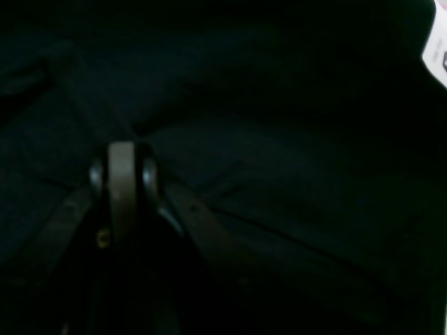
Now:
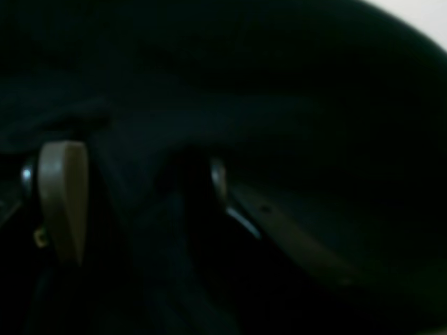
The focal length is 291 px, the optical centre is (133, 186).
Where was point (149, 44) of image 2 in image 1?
out of view
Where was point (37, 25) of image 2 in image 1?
out of view
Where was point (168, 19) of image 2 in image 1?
out of view
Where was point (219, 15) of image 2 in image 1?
out of view
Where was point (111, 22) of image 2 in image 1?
out of view
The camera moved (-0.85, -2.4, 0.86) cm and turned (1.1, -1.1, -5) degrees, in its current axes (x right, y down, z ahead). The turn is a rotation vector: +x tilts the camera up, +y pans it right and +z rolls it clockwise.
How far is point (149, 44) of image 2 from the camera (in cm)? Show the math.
Match in image 1: out of view, so can't triangulate
Depth ≈ 10.8 cm
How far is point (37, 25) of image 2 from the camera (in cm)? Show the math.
Match in image 1: out of view, so can't triangulate
Depth ≈ 10.9 cm
